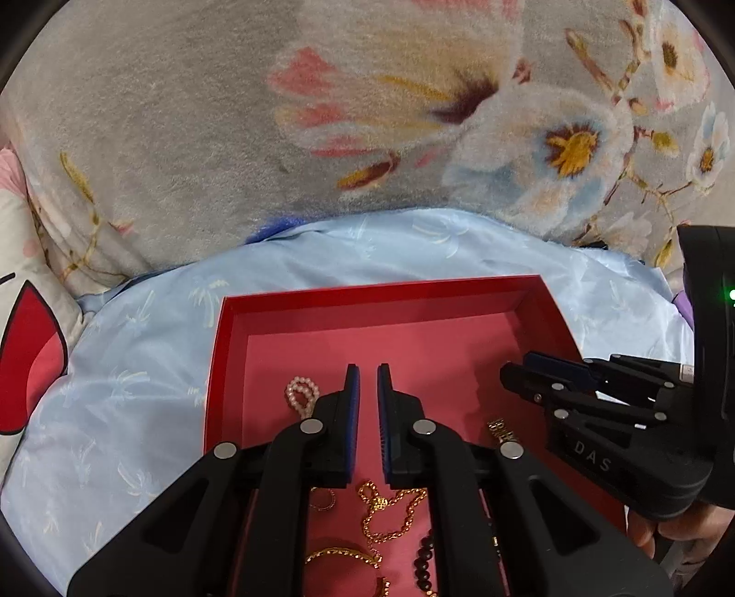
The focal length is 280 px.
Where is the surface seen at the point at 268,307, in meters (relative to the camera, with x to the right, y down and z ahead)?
(-0.068, 0.007, 0.187)

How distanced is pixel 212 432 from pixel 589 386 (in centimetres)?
22.1

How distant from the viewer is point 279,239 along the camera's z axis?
258mm

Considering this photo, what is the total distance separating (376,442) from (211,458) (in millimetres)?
128

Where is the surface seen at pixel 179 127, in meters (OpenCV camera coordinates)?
(-0.144, -0.131, 0.151)

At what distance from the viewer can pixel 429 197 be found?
0.808 feet

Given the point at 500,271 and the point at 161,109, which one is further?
the point at 500,271

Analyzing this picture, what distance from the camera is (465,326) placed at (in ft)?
0.729

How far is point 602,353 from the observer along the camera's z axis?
0.203 metres

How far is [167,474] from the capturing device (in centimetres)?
13.9

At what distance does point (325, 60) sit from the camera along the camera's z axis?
0.133m

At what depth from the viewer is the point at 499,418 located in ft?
0.575

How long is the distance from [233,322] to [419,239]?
16.8 centimetres

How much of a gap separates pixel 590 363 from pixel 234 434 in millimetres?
237

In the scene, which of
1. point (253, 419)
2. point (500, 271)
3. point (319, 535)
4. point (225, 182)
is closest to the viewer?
point (319, 535)

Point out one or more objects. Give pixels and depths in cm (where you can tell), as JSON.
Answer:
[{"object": "pink pearl bracelet", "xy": [301, 395]}, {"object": "gold bangle", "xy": [342, 554]}, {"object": "fluffy floral blanket", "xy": [322, 115], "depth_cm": 17.0}, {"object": "red box", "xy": [377, 292], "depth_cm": 19.0}, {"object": "light blue satin cloth", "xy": [138, 368], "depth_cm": 17.9}, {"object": "gold chain", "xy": [391, 510]}]

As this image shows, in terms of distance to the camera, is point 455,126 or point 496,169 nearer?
point 455,126

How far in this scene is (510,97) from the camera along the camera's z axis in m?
0.155
